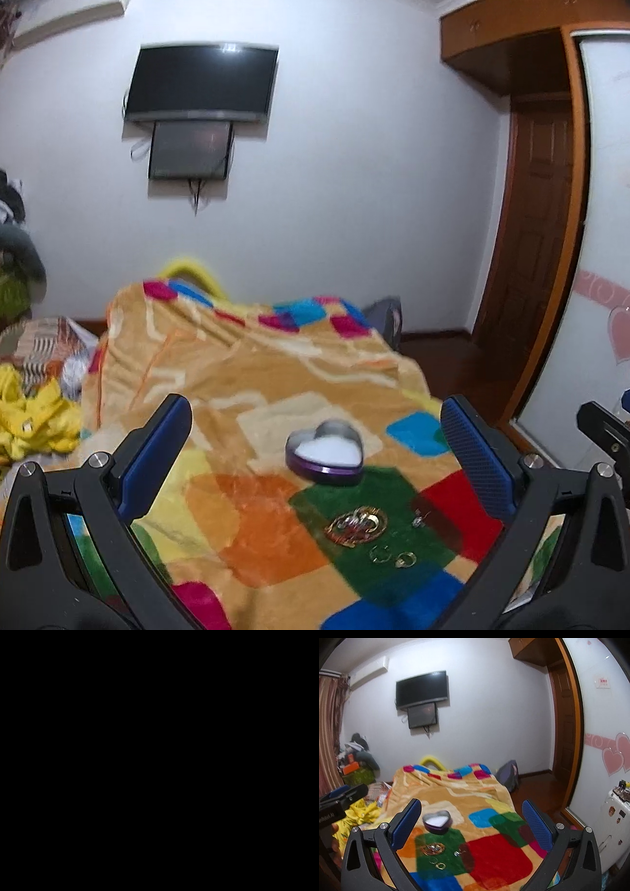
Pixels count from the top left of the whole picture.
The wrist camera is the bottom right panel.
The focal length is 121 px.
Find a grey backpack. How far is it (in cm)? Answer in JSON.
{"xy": [508, 774], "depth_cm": 151.5}
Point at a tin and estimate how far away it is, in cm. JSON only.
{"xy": [437, 822], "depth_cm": 36.6}
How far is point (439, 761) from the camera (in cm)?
163.9
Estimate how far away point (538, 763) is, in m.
1.876
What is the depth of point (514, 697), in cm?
147.1
